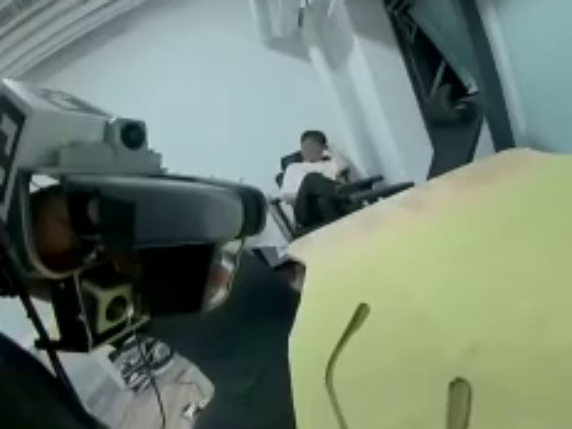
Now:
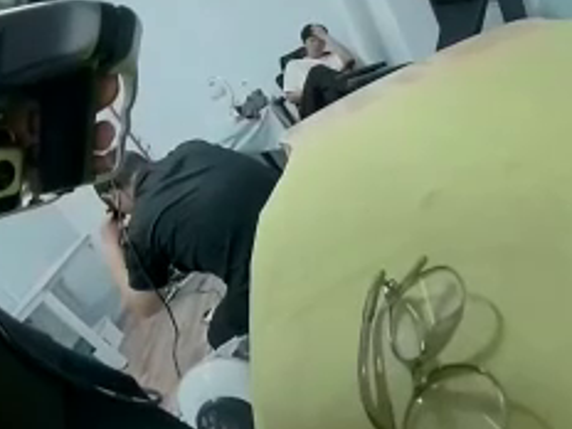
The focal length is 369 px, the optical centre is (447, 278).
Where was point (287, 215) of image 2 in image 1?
[317, 344]
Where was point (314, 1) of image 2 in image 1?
[315, 110]
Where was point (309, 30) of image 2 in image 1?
[308, 136]
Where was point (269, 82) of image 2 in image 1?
[266, 181]
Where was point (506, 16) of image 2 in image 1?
[497, 144]
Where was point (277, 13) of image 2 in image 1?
[278, 118]
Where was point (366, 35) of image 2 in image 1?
[362, 147]
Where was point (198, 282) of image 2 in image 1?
[177, 372]
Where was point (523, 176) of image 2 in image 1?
[550, 332]
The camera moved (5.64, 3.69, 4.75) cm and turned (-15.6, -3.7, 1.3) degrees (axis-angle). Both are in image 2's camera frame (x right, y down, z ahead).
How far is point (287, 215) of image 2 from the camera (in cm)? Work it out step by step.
Same point in image 1: (317, 344)
Lens distortion: too large to triangulate
Estimated depth ≈ 41.5 cm
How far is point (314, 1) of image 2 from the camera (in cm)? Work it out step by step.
Same point in image 1: (315, 110)
Lens distortion: too large to triangulate
Estimated depth ≈ 244.8 cm
